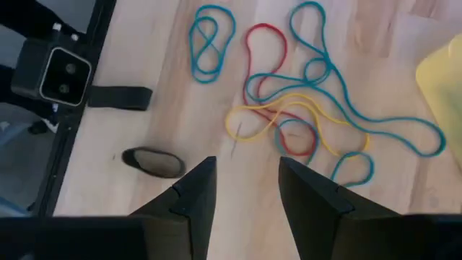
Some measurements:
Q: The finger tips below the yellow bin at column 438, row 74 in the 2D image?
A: yes
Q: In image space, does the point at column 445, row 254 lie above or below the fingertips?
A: below
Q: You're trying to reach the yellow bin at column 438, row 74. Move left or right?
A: right
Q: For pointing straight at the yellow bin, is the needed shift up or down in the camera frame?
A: up
